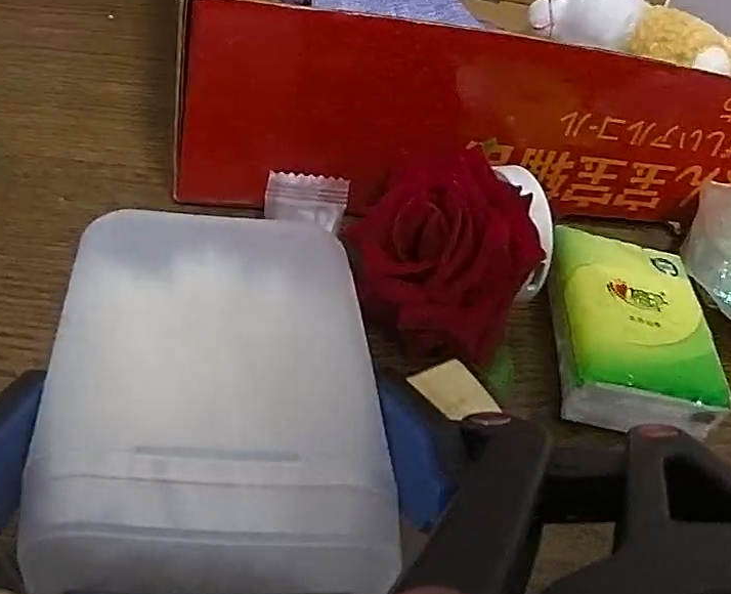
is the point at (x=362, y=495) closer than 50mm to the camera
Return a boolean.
false

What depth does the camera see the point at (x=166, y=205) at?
232mm

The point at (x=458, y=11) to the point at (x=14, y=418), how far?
298mm

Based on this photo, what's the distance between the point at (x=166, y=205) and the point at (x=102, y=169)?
28mm

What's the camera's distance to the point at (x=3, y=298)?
189mm

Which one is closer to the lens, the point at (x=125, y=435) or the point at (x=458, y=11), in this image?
the point at (x=125, y=435)

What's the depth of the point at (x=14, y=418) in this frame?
112mm

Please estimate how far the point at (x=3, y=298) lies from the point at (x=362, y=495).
124mm

